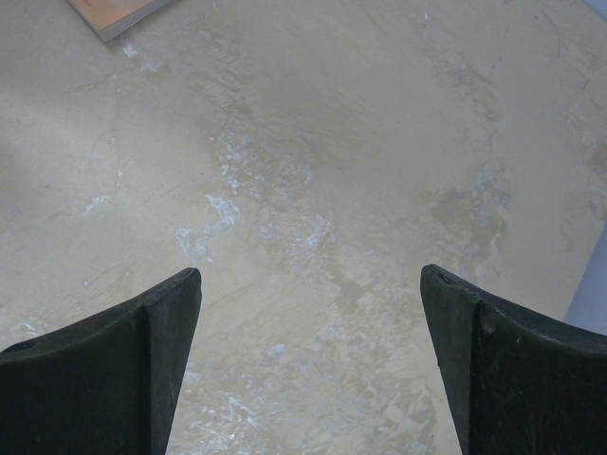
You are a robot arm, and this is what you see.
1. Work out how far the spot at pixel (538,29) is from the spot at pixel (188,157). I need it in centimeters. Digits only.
39.5
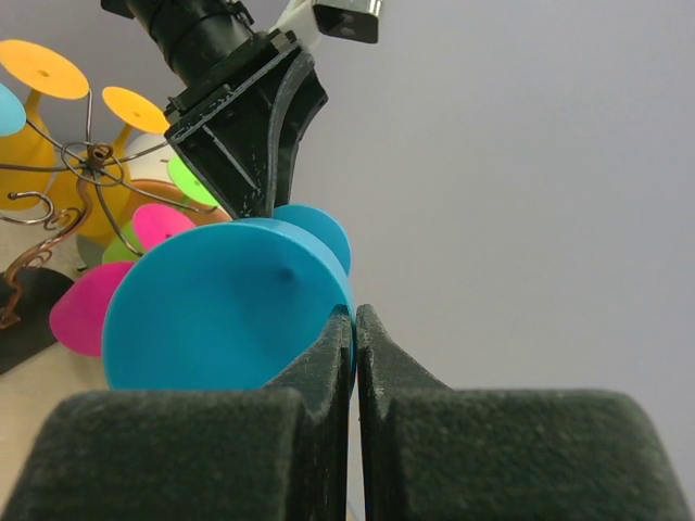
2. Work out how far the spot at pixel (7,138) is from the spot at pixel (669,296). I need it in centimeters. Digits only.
77.3
